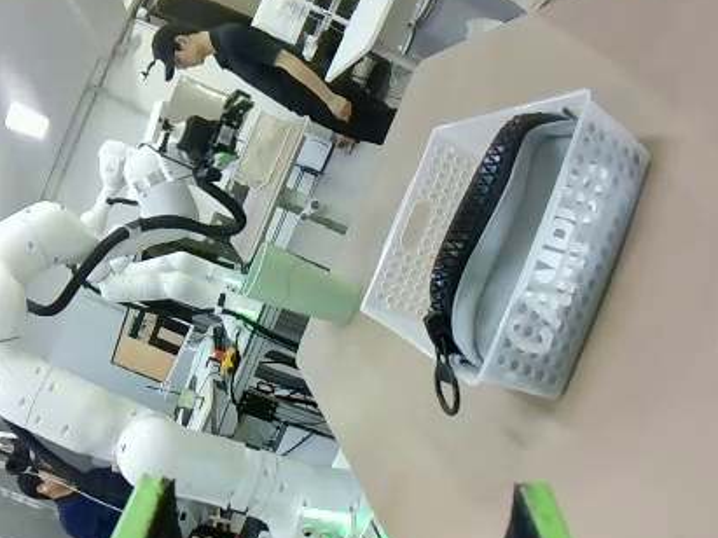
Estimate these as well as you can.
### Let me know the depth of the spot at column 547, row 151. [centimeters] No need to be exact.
43 centimeters.

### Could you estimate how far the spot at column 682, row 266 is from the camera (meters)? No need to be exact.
0.35 meters.

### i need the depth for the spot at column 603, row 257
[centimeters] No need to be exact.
41 centimeters.

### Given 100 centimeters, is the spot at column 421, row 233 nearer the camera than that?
Yes.

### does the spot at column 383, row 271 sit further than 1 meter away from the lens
No.

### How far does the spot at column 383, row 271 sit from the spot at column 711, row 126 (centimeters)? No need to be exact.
38 centimeters.

